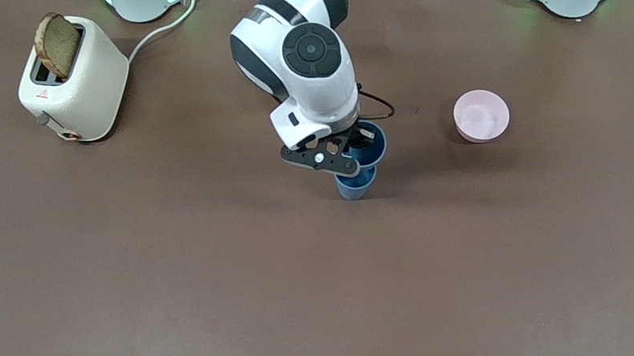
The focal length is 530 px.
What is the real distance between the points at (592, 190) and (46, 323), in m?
1.156
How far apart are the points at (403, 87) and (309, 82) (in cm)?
63.5
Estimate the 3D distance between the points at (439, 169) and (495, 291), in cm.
28.0
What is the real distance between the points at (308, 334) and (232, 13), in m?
0.797
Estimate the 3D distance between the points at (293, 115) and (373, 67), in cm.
53.1
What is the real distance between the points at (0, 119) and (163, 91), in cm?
37.4
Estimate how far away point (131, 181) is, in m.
1.156
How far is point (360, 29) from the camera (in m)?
1.265
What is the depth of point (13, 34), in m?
1.290
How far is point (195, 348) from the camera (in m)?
1.027
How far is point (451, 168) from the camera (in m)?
1.147
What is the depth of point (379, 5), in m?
1.291
